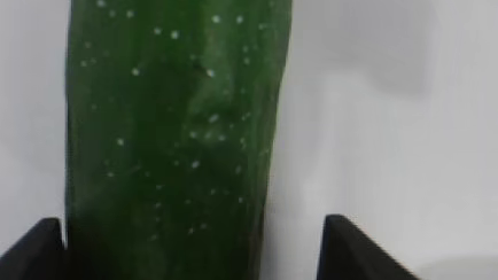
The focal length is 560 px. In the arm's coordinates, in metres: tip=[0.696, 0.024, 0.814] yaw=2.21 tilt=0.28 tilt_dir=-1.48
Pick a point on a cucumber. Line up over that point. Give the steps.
Cucumber: pixel (176, 147)
Going straight down, the gripper lands at: (189, 255)
Offset right in the picture ≈ 0.000 m
Offset up in the picture ≈ 0.029 m
Picture right, in the arm's axes = (cos(yaw), sin(yaw)) = (cos(2.21), sin(2.21)) = (-0.597, 0.803)
Picture up, in the arm's axes = (-sin(yaw), cos(yaw)) = (-0.803, -0.597)
Move = offset right × picture right + offset up × picture up = 0.000 × (-0.597, 0.803) + 0.029 × (-0.803, -0.597) = (-0.023, -0.017) m
Target = tip + move = (0.696, 0.024) + (-0.023, -0.017) = (0.673, 0.007) m
Distance to move = √((-0.023)² + (-0.017)²) = 0.029 m
Lined up to begin with (within 0.02 m)? 0.029 ≥ 0.02, so no
